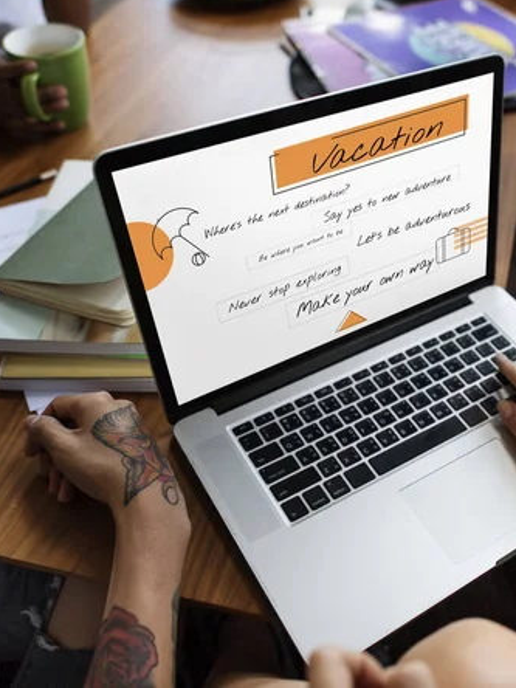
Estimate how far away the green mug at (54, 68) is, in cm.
100.6
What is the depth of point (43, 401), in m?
0.71
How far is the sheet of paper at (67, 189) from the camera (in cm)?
92.2
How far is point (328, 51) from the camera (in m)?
1.14
